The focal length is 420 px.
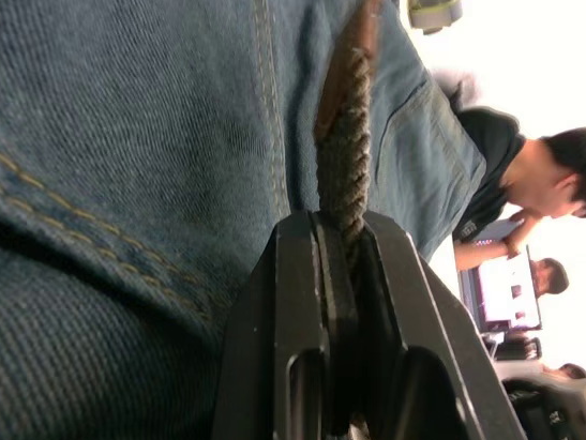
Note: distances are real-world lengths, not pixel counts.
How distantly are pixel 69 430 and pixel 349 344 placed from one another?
43mm

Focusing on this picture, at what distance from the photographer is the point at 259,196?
121 mm

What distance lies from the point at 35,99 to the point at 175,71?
34 millimetres

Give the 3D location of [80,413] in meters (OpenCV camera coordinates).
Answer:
(-0.031, 0.029, 0.062)

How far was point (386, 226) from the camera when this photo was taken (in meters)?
0.07

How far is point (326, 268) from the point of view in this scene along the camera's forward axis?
0.07 metres

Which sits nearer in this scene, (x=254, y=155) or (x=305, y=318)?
(x=305, y=318)

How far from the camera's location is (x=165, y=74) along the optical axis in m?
0.10

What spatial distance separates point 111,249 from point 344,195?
0.04m

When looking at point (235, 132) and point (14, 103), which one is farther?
point (235, 132)

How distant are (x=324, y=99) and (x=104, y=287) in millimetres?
57

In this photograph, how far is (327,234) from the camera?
2.98 inches

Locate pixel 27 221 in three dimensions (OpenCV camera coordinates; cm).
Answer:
(-3.8, 0.0, 6.1)

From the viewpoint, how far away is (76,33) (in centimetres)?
7.9

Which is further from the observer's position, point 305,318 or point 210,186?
point 210,186

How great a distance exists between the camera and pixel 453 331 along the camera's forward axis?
0.06 metres

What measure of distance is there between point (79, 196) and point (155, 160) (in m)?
0.02

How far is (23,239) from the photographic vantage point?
6.2cm

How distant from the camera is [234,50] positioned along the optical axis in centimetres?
12.0

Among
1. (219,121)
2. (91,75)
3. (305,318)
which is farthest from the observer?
(219,121)

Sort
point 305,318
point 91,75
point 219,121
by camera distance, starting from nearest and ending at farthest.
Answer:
1. point 305,318
2. point 91,75
3. point 219,121

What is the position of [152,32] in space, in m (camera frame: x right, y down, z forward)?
(-0.031, -0.041, 0.094)
